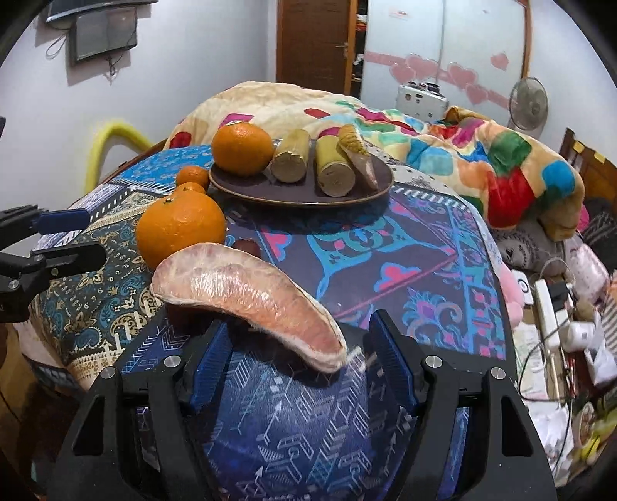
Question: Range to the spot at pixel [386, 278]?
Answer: 152 mm

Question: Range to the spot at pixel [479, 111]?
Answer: 1260 mm

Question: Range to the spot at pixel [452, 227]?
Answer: 197 mm

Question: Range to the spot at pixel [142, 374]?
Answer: 63 mm

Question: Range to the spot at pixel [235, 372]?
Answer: 102 mm

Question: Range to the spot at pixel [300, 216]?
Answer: 198 mm

